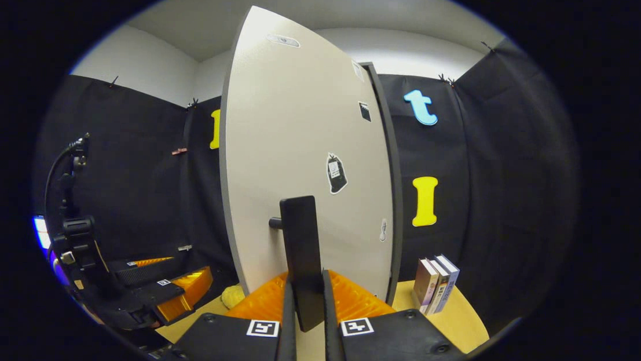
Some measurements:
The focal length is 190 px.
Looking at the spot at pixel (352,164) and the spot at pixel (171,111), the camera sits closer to the spot at pixel (352,164).
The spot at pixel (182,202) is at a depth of 77.7 centimetres.
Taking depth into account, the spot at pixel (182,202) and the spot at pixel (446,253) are 153.6 centimetres apart.
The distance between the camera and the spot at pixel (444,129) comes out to 87.3 centimetres.
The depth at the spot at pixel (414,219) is 88.8 centimetres.
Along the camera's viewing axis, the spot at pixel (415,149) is 89.8 centimetres out.
